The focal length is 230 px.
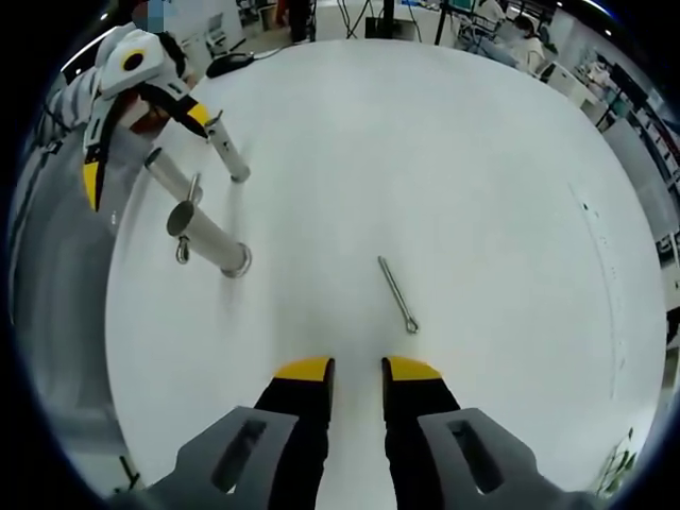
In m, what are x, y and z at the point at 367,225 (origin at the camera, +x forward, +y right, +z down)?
(0.152, 0.011, -0.023)

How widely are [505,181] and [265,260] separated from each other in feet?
0.718

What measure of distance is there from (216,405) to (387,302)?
0.138 m

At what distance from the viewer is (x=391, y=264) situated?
143mm

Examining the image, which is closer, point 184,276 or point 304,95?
point 184,276

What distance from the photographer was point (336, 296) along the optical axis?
13.6 centimetres

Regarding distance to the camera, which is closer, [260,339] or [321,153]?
[260,339]

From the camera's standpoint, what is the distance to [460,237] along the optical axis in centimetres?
14.8

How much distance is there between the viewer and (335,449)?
4.03 inches

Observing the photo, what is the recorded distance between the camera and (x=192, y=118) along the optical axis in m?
0.159

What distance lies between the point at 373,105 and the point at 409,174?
10.8 centimetres

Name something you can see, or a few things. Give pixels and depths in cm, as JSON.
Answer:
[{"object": "loose cotter pin", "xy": [395, 292], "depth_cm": 13.6}]

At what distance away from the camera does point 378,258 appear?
14.4cm

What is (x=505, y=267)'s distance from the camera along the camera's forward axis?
140 millimetres

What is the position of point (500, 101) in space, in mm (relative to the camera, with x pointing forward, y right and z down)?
(229, 238, -251)

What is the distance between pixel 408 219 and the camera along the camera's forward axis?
0.503 ft

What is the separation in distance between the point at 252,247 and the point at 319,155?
0.094 meters
